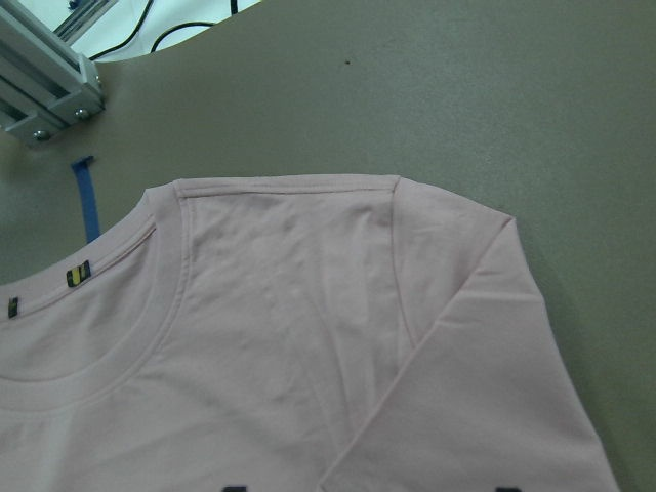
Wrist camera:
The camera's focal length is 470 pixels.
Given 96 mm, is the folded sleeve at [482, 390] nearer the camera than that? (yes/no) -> No
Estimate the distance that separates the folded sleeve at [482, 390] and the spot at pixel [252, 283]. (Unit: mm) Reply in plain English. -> Measured point to point, the folded sleeve at [482, 390] and the spot at pixel [252, 283] are 127 mm apart.
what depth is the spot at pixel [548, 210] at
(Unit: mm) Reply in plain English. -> The estimated depth of the spot at pixel [548, 210] from the camera is 230 mm.
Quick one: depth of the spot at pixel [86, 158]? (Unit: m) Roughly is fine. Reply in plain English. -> The camera is separated from the spot at pixel [86, 158] by 0.31 m.
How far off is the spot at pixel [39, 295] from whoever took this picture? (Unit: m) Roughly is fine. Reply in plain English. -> The estimated depth of the spot at pixel [39, 295] from the camera is 0.29 m.
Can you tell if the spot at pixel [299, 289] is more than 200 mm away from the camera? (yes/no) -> Yes
